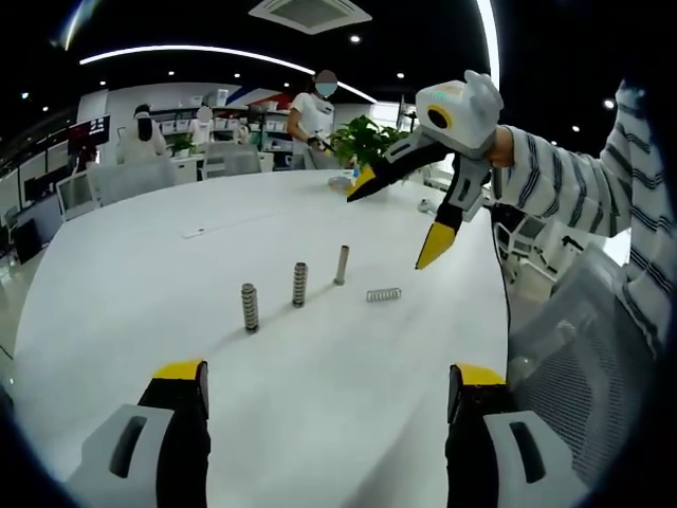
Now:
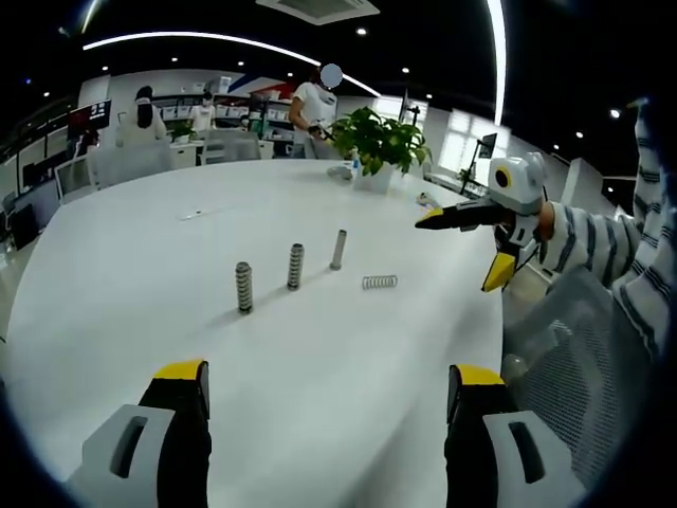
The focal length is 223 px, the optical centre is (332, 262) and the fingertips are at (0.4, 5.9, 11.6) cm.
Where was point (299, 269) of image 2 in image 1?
[304, 286]
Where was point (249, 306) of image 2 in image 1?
[255, 325]
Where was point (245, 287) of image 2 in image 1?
[251, 307]
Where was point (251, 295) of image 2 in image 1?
[257, 315]
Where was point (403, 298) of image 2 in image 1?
[407, 311]
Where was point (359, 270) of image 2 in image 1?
[362, 284]
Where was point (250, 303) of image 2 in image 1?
[256, 322]
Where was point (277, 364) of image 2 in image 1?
[284, 381]
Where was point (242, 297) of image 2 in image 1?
[249, 317]
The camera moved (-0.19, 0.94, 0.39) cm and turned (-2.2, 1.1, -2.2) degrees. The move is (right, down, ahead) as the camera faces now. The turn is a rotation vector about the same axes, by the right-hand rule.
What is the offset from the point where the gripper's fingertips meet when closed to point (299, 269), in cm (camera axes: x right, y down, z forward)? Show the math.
In image 1: (304, 286)
Lens distortion: small
With the camera's turn undone = (304, 286) rotated by (2.2, -1.1, 2.2) degrees = (299, 276)
Parallax in y = 276 - 269 = 7 px, too small to triangulate
Estimated depth ≈ 25.7 cm
Right of the camera = (x - centre x) * depth / focal length = (299 - 332) * 25.7 / 223 = -3.8 cm
Down from the camera = (y - centre y) * depth / focal length = (269 - 262) * 25.7 / 223 = 0.8 cm
From the fingertips = (right, down, depth) - fingertips = (-3.8, 0.8, 25.7) - (0.4, 5.9, 11.6) = (-4.2, -5.1, 14.1) cm
If I closed now, would that point be between the fingertips? no
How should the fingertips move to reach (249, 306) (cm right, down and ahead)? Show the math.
In image 1: (255, 325)
Lens distortion: small
With the camera's turn undone = (255, 325) rotated by (2.2, -1.1, 2.2) degrees = (249, 313)
Parallax in y = 313 - 306 = 7 px, too small to triangulate
Estimated depth ≈ 22.0 cm
Right of the camera ≈ -8.7 cm
Down from the camera ≈ 4.6 cm
From the fingertips = (right, down, depth) - fingertips = (-8.7, 4.6, 22.0) - (0.4, 5.9, 11.6) = (-9.1, -1.3, 10.4) cm
If I closed now, would that point be between the fingertips? no
